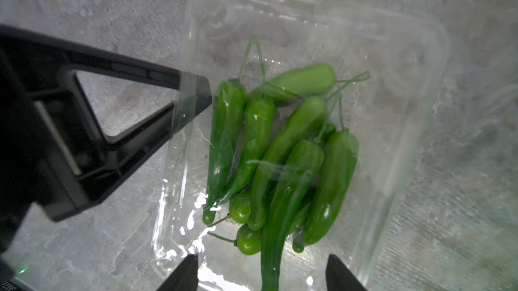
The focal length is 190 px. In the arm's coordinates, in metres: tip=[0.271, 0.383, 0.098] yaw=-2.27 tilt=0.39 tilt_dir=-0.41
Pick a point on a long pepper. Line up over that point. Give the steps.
Long pepper: at (279, 220)
Spot straight below the gripper: (274, 230)
Offset right in the image ~ 0.003 m
Offset up in the image ~ 0.007 m
Image right, in the arm's axes = (cos(yaw), sin(yaw)) = (cos(-2.27), sin(-2.27)) = (-0.644, -0.765)
Image up, in the arm's axes = (-sin(yaw), cos(yaw)) = (0.765, -0.644)
Move = offset right * image right + offset up * image up = 0.003 * (-0.644, -0.765) + 0.007 * (0.765, -0.644) = (0.003, -0.007) m
Goal = tip + move = (0.271, 0.383) + (0.003, -0.007) = (0.274, 0.376) m
Length of the move = sqrt(0.003**2 + (-0.007)**2) = 0.008 m
Lined up to begin with (within 0.02 m)? 0.008 < 0.02, so yes
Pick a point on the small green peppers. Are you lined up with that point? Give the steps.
Small green peppers: at (269, 148)
Spot straight below the gripper: (274, 230)
Offset right in the image ~ -0.005 m
Offset up in the image ~ 0.051 m
Image right, in the arm's axes = (cos(yaw), sin(yaw)) = (cos(-2.27), sin(-2.27)) = (-0.644, -0.765)
Image up, in the arm's axes = (-sin(yaw), cos(yaw)) = (0.765, -0.644)
Move = offset right * image right + offset up * image up = -0.005 * (-0.644, -0.765) + 0.051 * (0.765, -0.644) = (0.042, -0.029) m
Goal = tip + move = (0.271, 0.383) + (0.042, -0.029) = (0.313, 0.354) m
Length of the move = sqrt(0.042**2 + (-0.029)**2) = 0.051 m
Lined up (within 0.02 m)? 0.051 >= 0.02, so no
